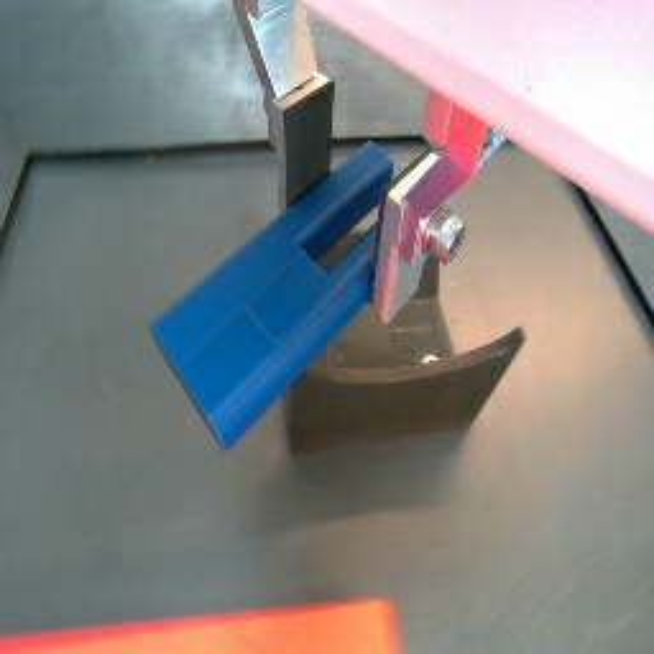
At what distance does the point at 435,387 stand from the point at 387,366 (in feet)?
0.180

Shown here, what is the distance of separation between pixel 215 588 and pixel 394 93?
34.4 cm

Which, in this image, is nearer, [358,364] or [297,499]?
[297,499]

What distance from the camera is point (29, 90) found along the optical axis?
333 mm

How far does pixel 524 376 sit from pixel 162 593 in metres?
0.251

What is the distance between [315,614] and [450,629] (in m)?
0.089

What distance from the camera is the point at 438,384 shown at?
0.712 ft

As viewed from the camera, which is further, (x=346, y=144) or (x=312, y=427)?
(x=346, y=144)

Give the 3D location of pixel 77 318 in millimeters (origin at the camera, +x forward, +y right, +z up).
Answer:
(278, -169, 6)

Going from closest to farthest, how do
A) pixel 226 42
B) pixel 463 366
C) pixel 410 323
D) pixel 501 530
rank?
pixel 463 366 → pixel 501 530 → pixel 410 323 → pixel 226 42

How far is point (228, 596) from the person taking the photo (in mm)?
208

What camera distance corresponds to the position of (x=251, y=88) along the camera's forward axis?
1.175ft

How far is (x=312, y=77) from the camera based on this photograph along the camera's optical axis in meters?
0.144

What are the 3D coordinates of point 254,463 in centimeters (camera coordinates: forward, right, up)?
(24.1, -3.9, -6.1)

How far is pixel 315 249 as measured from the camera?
0.506ft

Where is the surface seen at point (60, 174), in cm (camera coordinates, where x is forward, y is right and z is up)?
(34.1, -22.3, 10.0)

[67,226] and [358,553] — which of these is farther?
[67,226]

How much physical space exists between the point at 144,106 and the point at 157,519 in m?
0.266

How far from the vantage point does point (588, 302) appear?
0.317 metres

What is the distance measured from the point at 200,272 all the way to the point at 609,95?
28.0 centimetres

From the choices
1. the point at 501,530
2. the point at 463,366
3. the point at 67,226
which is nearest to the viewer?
the point at 463,366

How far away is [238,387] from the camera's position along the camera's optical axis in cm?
12.2

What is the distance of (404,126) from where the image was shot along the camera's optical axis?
0.384 metres
